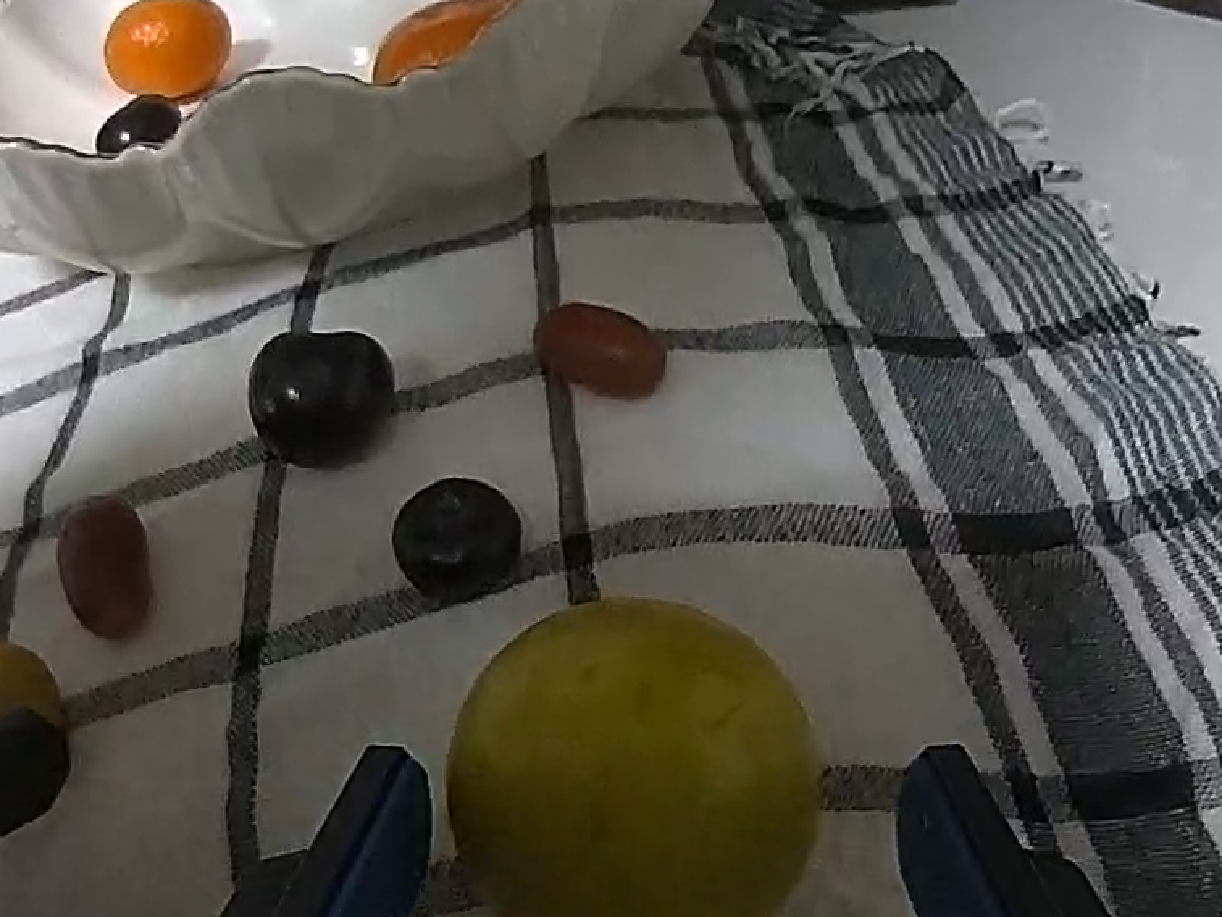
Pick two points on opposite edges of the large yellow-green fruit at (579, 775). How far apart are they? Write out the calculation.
Physical size ≈ 4.4 cm
Endpoints: (447, 762), (817, 801)
Size in pixels = √((817 − 447)² + (801 − 762)²) = 372 px
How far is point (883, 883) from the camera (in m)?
0.133
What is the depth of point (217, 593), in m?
0.173
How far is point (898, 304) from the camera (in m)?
0.215
